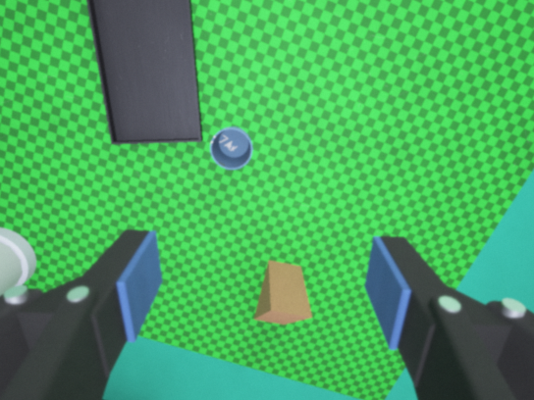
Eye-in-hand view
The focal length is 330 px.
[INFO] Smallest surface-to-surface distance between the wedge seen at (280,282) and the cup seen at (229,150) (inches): 5.8
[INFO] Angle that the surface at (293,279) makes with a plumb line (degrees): 0
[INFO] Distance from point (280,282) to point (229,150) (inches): 7.0
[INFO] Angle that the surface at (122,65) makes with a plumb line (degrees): 90
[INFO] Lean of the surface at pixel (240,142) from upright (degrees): 90
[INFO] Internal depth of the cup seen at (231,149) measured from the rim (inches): 1.5
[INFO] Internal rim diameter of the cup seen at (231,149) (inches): 1.7
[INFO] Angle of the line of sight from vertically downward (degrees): 20
